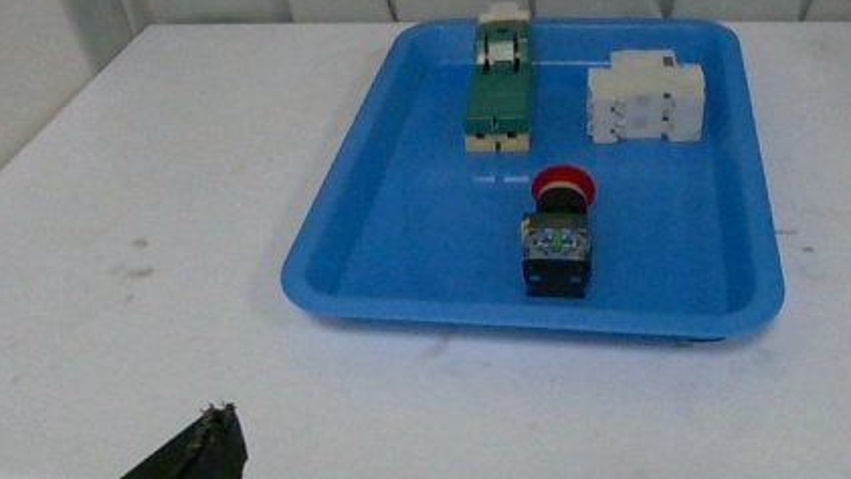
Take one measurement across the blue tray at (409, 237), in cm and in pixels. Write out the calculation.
True size ≈ 26.8 cm
Edge pixels: (326, 179), (765, 179)
Size in pixels = 765 − 326 = 439 px
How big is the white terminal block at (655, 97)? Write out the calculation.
True size ≈ 7.7 cm
Edge pixels: (589, 97), (704, 97)
Size in pixels = 704 − 589 = 115 px
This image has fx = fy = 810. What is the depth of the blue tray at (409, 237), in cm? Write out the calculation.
Depth = focal length × true size / size in pixels = 810 × 26.8 / 439 = 49.4 cm
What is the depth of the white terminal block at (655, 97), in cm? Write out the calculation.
Depth = focal length × true size / size in pixels = 810 × 7.7 / 115 = 54.2 cm
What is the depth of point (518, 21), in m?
0.640
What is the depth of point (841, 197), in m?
0.516
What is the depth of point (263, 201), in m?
0.564
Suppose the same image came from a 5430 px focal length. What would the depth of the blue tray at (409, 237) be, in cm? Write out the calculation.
Depth = focal length × true size / size in pixels = 5430 × 26.8 / 439 = 331.5 cm
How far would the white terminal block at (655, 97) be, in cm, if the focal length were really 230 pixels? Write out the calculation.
Depth = focal length × true size / size in pixels = 230 × 7.7 / 115 = 15.4 cm
